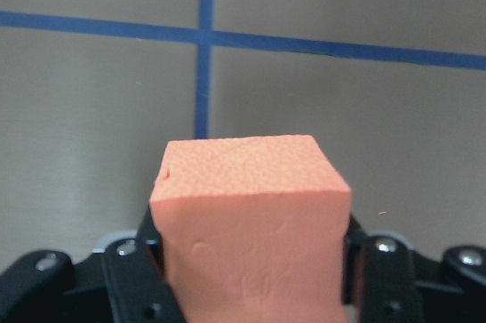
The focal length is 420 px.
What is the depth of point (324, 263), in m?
0.119
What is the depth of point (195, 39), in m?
0.278
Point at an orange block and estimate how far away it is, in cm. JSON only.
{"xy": [251, 210], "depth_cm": 12.3}
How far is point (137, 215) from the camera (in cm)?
29.0
